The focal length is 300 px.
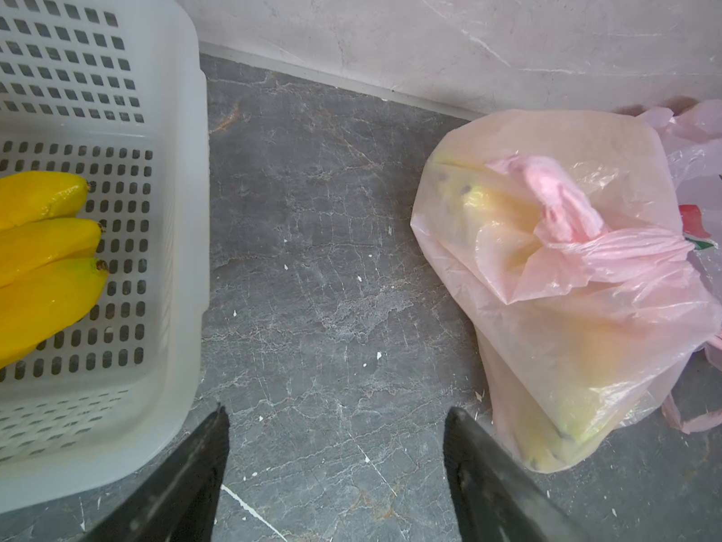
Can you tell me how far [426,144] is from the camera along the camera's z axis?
1.252 feet

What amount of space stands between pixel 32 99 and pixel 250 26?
0.215 m

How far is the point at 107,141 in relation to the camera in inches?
9.30

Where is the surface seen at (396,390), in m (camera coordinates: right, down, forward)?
(0.031, 0.100, 0.280)

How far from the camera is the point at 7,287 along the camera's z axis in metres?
0.151

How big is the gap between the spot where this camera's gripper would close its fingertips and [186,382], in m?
0.082

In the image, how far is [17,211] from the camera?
0.159 metres

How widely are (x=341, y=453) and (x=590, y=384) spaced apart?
0.595ft

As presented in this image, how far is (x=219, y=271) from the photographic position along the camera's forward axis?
0.816 ft

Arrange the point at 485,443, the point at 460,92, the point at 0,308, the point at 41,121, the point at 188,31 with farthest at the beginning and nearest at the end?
1. the point at 460,92
2. the point at 41,121
3. the point at 188,31
4. the point at 0,308
5. the point at 485,443

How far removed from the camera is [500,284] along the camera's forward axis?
0.236 m

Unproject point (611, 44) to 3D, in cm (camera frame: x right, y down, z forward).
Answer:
(30.9, -26.4, 39.0)

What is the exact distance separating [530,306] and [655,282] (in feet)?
0.227

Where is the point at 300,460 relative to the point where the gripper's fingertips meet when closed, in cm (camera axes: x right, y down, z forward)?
(-4.0, 9.0, 13.9)

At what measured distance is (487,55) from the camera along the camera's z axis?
1.260ft

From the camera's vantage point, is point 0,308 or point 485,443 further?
point 0,308

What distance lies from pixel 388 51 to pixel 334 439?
1.308 feet

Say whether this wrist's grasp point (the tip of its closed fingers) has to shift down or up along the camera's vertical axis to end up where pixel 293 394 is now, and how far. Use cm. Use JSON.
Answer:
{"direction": "down", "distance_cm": 4.7}

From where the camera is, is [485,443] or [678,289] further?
[678,289]

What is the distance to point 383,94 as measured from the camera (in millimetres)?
380

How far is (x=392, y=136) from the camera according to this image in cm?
36.4

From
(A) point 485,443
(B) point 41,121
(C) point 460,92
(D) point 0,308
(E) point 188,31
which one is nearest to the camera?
(A) point 485,443

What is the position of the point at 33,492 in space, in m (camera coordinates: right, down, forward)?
(-0.123, 0.078, 0.106)

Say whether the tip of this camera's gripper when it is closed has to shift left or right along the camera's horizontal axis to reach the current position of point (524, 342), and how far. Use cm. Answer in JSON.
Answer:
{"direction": "right", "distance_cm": 12.3}

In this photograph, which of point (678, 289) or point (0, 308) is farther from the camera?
point (678, 289)

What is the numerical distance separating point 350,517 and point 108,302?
0.237 m

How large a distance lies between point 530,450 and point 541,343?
83 millimetres
